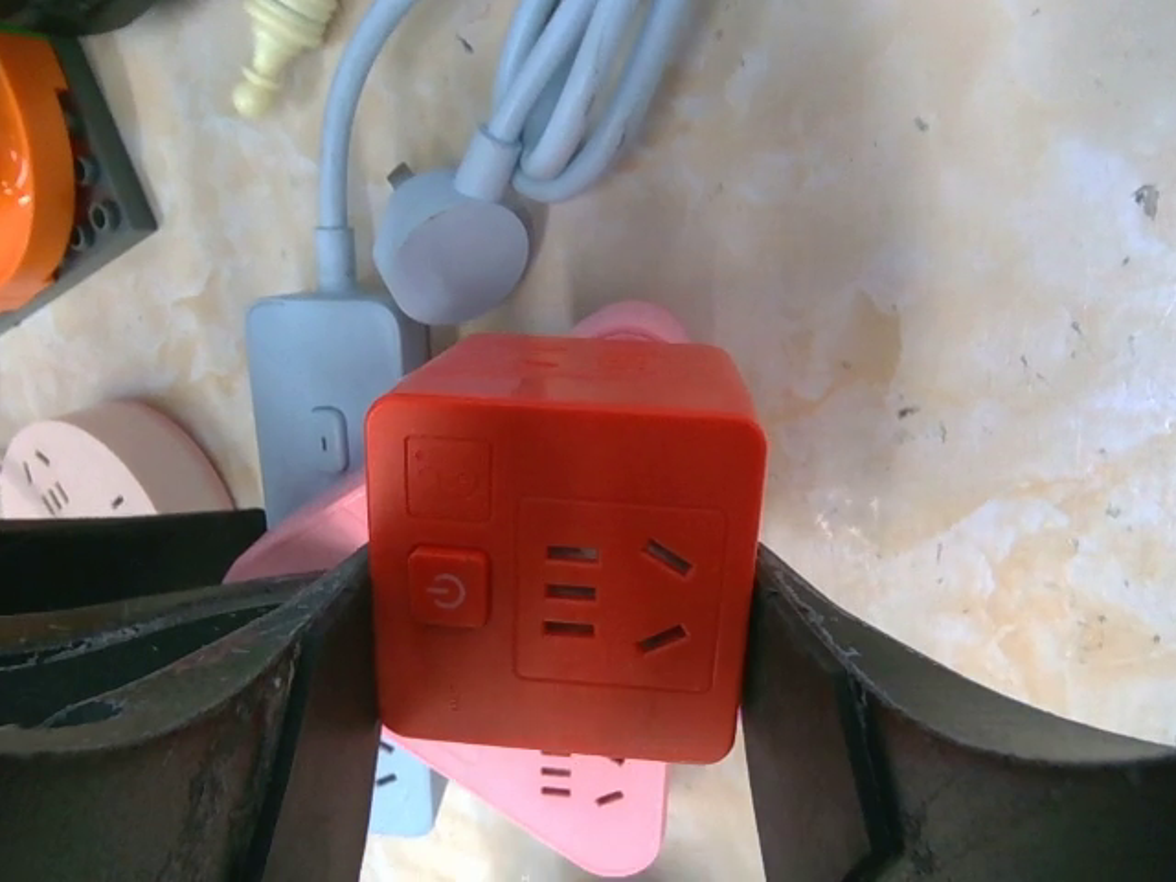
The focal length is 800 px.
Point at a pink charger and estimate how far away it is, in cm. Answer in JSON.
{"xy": [585, 800], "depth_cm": 19.3}
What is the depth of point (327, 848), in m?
0.102
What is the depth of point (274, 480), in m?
0.220
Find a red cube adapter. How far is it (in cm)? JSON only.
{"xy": [568, 451], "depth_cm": 11.5}
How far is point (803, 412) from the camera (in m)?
0.190
